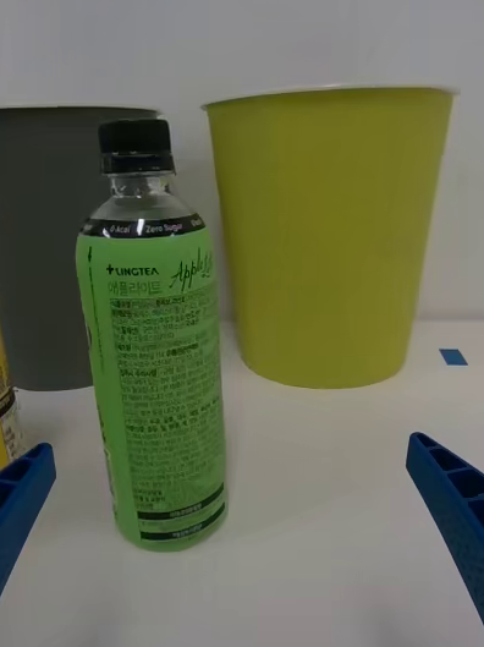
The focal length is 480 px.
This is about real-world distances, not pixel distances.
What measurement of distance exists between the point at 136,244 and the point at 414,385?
29.3 cm

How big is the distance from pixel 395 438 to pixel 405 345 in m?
0.12

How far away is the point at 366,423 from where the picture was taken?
13.82 inches

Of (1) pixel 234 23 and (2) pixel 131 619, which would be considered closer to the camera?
(2) pixel 131 619

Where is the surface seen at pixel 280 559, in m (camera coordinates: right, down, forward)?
(0.019, 0.117, 0.240)

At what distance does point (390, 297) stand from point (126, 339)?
0.24 meters

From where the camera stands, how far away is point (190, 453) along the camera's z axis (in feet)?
0.74

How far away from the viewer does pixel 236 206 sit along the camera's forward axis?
0.38 m

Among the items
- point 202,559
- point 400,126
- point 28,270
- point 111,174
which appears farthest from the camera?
point 28,270

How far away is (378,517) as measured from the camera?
10.41 inches

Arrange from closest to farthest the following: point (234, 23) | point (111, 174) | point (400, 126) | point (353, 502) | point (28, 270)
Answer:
point (111, 174)
point (353, 502)
point (400, 126)
point (28, 270)
point (234, 23)

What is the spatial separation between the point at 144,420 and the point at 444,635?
155mm

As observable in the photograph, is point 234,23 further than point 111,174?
Yes

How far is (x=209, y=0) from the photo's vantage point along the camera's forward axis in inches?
17.51

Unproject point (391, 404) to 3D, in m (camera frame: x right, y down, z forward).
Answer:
(0.116, 0.063, 0.376)

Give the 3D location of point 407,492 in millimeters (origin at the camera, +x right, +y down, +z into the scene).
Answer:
(97, 98, 282)

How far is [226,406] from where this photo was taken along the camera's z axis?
0.38 metres

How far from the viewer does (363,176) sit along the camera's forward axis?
33.0cm

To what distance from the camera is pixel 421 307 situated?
1.792ft

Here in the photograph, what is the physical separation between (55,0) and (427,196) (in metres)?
0.40

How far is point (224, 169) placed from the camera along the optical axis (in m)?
0.38

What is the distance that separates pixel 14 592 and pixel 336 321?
270mm

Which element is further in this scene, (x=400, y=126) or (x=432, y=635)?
(x=400, y=126)
